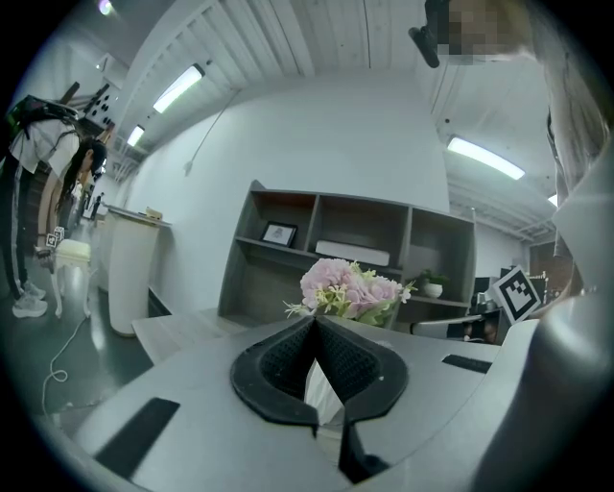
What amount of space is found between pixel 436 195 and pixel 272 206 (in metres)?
0.774

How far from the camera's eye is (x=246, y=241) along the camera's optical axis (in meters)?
0.541

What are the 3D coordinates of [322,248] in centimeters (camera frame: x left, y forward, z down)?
(-3.8, 42.6, 1.0)

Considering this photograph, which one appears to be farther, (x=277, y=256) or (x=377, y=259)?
(x=277, y=256)

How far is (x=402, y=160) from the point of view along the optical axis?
593 mm

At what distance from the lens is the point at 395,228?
1.706 feet

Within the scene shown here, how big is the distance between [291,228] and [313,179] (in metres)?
0.281

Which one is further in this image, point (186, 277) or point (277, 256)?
point (186, 277)

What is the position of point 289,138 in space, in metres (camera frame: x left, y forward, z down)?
(0.130, 0.791, -0.670)

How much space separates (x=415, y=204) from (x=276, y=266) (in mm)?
667

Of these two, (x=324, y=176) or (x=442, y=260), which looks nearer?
(x=442, y=260)

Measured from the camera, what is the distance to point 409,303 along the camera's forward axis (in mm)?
462

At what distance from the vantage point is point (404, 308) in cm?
46.3

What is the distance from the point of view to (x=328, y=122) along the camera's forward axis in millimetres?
753

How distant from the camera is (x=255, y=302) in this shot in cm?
60.4

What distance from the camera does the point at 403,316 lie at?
458 mm

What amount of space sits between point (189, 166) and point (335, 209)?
4.779 ft

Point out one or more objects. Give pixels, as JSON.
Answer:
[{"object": "flowers", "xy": [349, 287]}]
